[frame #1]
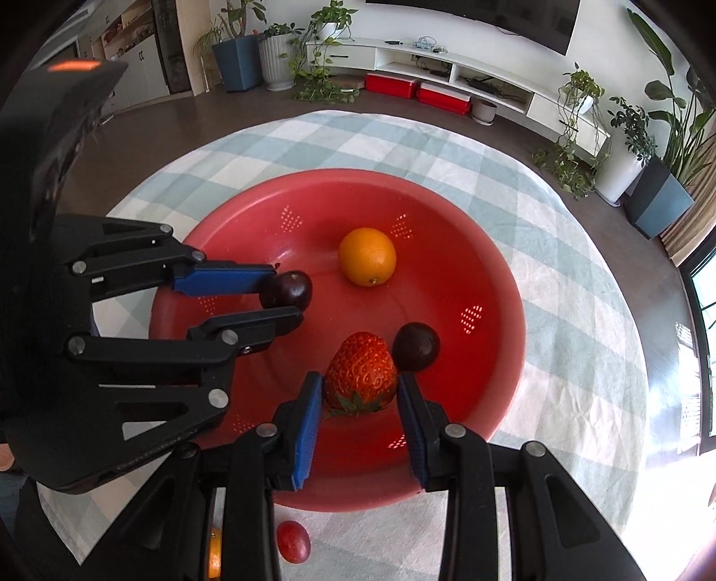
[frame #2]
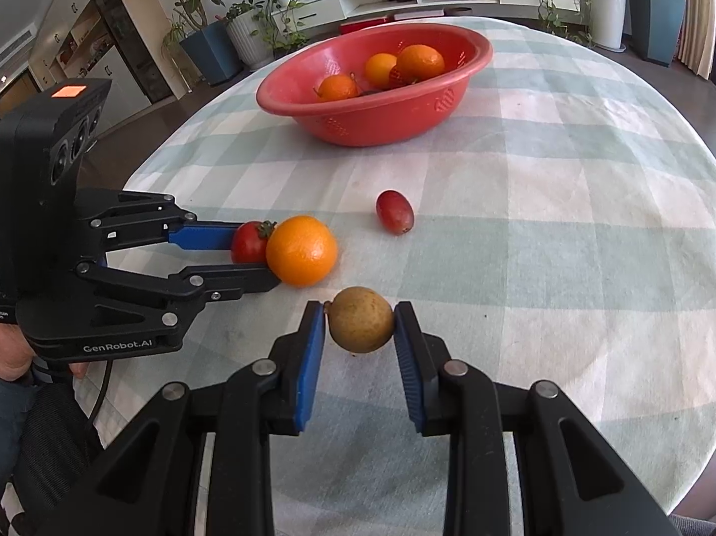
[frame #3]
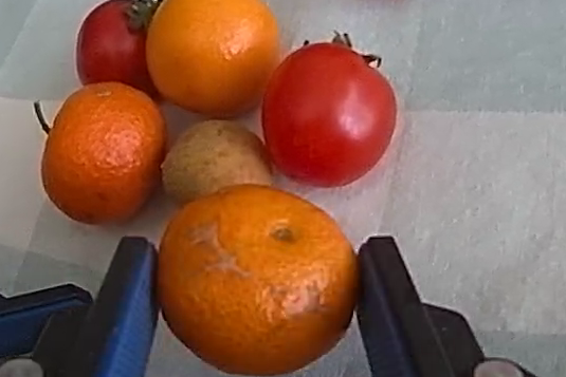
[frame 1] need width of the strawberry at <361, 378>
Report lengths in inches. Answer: about 1.3 inches
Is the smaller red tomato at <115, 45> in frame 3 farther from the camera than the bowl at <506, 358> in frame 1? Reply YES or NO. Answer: YES
